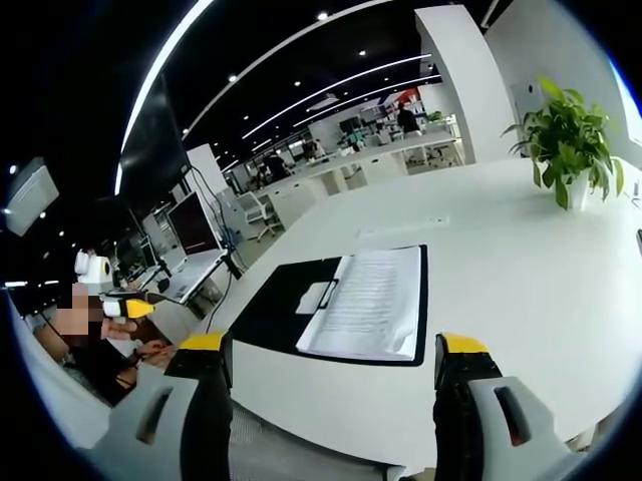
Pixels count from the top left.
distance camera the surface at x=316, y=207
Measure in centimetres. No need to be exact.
120
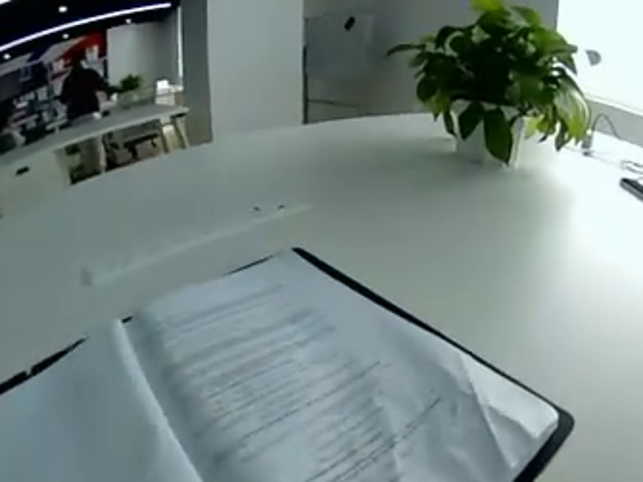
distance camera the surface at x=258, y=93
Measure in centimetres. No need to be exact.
284
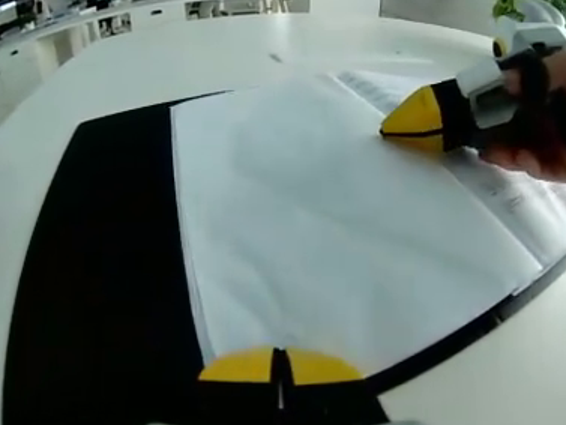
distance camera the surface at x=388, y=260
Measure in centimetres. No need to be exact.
16
